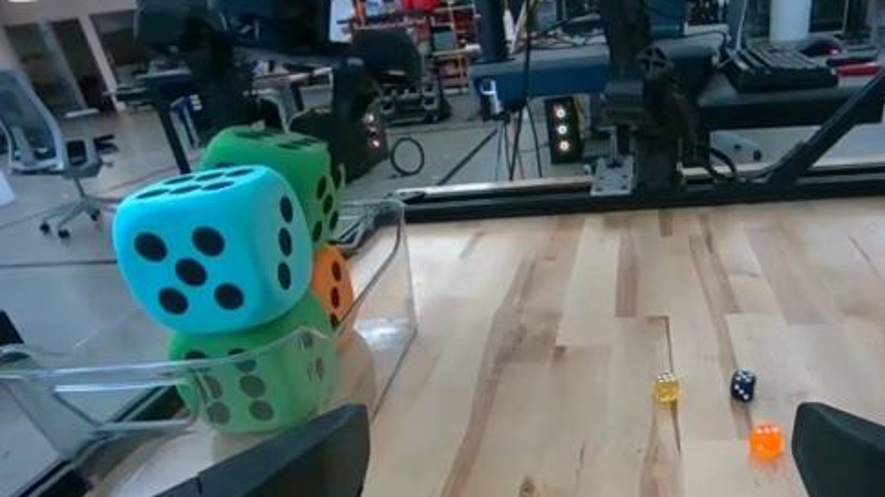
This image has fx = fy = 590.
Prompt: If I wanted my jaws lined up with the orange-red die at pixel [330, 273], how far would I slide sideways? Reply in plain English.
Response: The lateral move that lines the hand up with the orange-red die at pixel [330, 273] is 17.0 cm to the left.

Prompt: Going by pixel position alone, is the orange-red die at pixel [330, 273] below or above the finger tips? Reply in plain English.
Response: The orange-red die at pixel [330, 273] appears above the finger tips in the picture.

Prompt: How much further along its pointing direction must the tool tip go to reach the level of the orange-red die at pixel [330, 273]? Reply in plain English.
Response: Along where the gripper points, the separation between its tips and the orange-red die at pixel [330, 273] is 35.2 cm.

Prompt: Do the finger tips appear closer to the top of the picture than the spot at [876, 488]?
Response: Yes.

